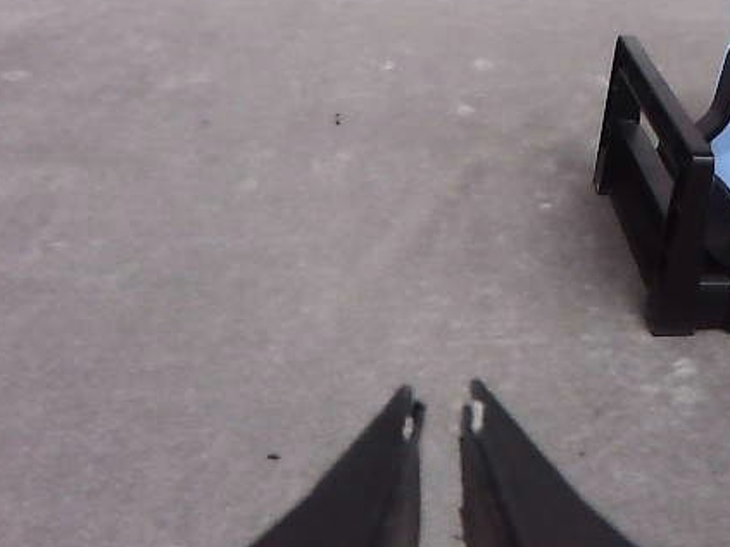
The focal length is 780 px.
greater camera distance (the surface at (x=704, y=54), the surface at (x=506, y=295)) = surface at (x=704, y=54)
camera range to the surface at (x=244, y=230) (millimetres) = 372
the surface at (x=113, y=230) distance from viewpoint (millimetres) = 376
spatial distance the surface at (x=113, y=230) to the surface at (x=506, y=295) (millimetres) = 184
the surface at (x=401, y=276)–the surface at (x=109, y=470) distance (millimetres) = 136
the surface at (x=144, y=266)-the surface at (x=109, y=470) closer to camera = surface at (x=109, y=470)
